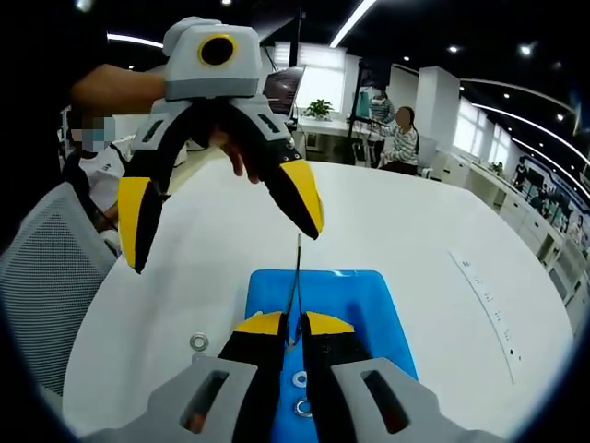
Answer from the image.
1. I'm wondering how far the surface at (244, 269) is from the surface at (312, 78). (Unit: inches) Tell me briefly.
Between the surface at (312, 78) and the surface at (244, 269), the distance is 167.5 inches.
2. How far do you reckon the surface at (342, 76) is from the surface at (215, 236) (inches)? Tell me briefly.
As the crow flies, the surface at (342, 76) to the surface at (215, 236) is 171.3 inches.
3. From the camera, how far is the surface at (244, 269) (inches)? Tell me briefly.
Relative to the camera, the surface at (244, 269) sits at a depth of 9.2 inches.
